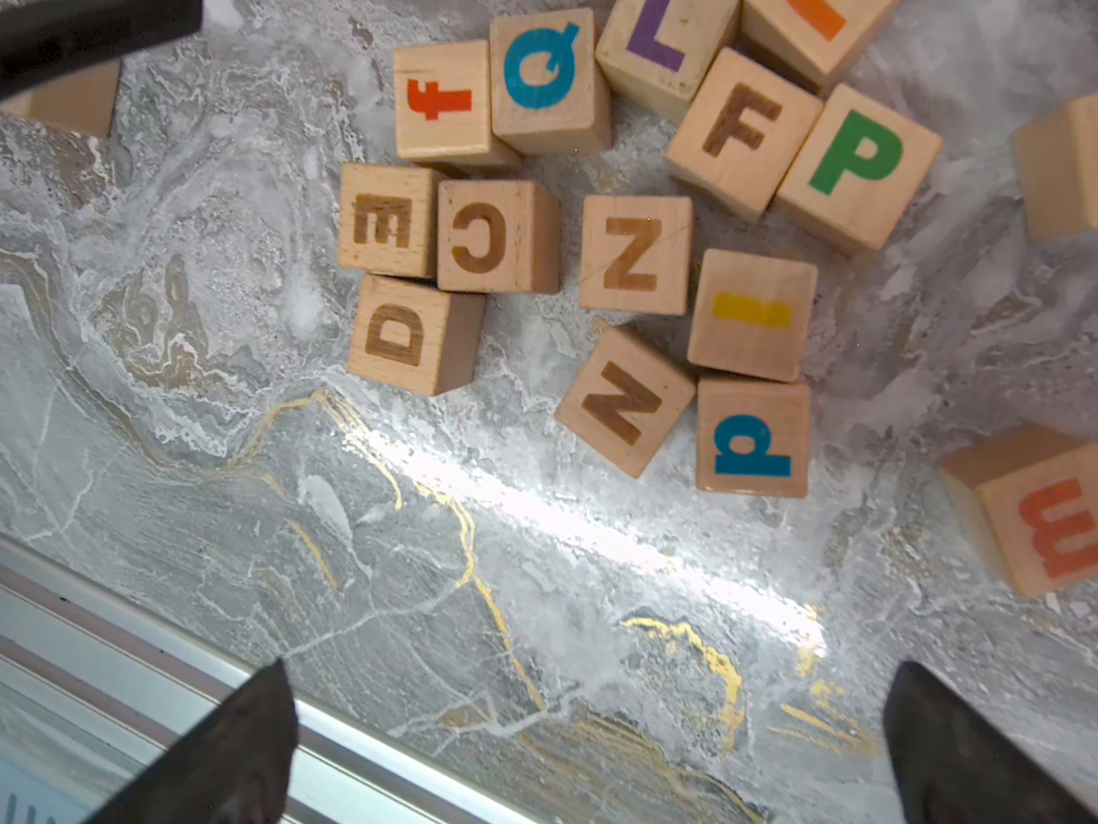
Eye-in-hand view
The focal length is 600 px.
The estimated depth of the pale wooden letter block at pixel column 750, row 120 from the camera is 15.6 cm.
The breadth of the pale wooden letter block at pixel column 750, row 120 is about 2.9 cm.
